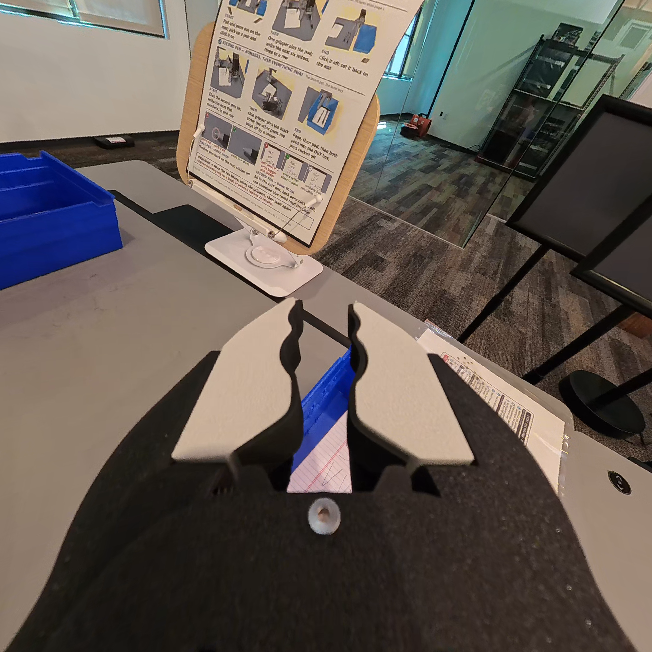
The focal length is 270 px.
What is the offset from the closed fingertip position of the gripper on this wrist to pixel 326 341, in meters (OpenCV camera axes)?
(0.001, 0.038, 0.345)

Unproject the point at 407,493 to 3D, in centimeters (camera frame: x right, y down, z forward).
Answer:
(1.6, 3.3, 5.3)

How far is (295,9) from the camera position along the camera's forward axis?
1.166 ft

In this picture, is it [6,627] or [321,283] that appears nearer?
[6,627]

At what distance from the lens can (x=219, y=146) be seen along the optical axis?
447 mm

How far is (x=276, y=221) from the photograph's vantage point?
0.43 metres

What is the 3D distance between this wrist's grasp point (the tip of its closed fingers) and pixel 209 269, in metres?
0.48

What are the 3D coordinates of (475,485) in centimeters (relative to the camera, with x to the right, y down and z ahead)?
(3.1, 3.4, 5.7)

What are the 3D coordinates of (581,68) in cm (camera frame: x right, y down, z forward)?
(403.6, -406.8, 431.5)

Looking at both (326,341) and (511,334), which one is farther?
(511,334)

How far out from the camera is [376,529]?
47mm

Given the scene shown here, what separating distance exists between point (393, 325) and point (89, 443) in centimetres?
38.0

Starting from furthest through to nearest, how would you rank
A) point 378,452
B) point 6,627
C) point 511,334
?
point 511,334 → point 6,627 → point 378,452

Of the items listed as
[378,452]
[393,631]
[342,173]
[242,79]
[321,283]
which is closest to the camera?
[393,631]

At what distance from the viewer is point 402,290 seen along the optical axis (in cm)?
189.6

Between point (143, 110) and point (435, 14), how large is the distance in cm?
565.4

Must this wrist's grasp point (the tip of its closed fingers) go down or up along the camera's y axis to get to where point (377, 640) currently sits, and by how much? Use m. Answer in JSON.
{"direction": "down", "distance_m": 0.052}

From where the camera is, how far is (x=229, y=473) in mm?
61

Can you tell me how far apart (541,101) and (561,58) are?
1.724 feet

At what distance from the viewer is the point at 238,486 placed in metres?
0.06

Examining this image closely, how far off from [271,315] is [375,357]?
4.6 cm

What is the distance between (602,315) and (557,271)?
23.89 inches

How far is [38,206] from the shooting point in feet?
1.76

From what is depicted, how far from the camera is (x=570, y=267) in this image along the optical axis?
110.40 inches

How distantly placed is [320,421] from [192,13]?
150.04 inches

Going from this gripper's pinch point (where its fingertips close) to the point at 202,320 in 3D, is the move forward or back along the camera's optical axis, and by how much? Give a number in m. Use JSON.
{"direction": "forward", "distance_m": 0.316}

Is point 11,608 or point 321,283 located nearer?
point 11,608
